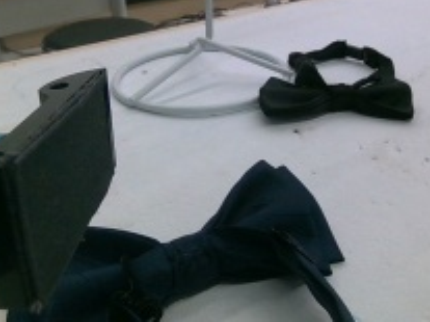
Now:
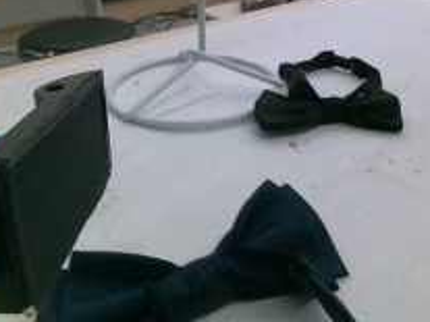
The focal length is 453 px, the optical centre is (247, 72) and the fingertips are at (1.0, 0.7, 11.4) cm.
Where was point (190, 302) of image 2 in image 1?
[171, 280]
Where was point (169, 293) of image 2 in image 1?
[148, 270]
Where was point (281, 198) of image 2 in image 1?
[275, 179]
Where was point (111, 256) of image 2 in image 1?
[93, 231]
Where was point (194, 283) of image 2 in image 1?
[175, 260]
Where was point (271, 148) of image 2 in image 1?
[274, 134]
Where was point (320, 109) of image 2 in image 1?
[327, 95]
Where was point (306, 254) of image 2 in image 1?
[296, 235]
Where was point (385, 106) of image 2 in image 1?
[395, 94]
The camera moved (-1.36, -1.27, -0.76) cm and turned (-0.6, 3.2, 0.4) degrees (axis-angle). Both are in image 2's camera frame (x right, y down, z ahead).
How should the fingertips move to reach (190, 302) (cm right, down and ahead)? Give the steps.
Same point in image 1: (171, 280)
Lens distortion: small
With the camera's turn undone = (171, 280) rotated by (0.6, -3.2, -0.4) degrees = (147, 277)
Shift in x = 147 - 190 = -43 px
Pixels from centre = 147 - 247 = -100 px
Depth = (focal length · move right - pixels from centre · move ahead) / shift = (453 · (-1.36) - (-100) · (-0.76)) / (-43) = (-616.08 - 76) / (-43) = -692.08 / (-43) = 16.1 cm
Right of the camera = (x - centre x) · depth / focal length = (190 - 247) · 16.1 / 453 = -2.0 cm
Down from the camera = (y - centre y) · depth / focal length = (302 - 72) · 16.1 / 453 = 8.2 cm
Offset = (right, down, depth) - fingertips = (-2.0, 8.2, 16.1) - (1.0, 0.7, 11.4) = (-3.0, 7.5, 4.7) cm
Is that point where the fingertips would close? no
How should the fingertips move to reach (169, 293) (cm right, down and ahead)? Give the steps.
Same point in image 1: (148, 270)
Lens distortion: small
With the camera's turn undone = (148, 270) rotated by (0.6, -3.2, -0.4) degrees = (123, 268)
Shift in x = 123 - 169 = -46 px
Pixels from centre = 123 - 247 = -124 px
Depth = (focal length · move right - pixels from centre · move ahead) / shift = (453 · (-1.36) - (-124) · (-0.76)) / (-46) = (-616.08 - 94.24) / (-46) = -710.32 / (-46) = 15.4 cm
Right of the camera = (x - centre x) · depth / focal length = (169 - 247) · 15.4 / 453 = -2.7 cm
Down from the camera = (y - centre y) · depth / focal length = (293 - 72) · 15.4 / 453 = 7.5 cm
Offset = (right, down, depth) - fingertips = (-2.7, 7.5, 15.4) - (1.0, 0.7, 11.4) = (-3.7, 6.8, 4.0) cm
Is that point where the fingertips would close? no
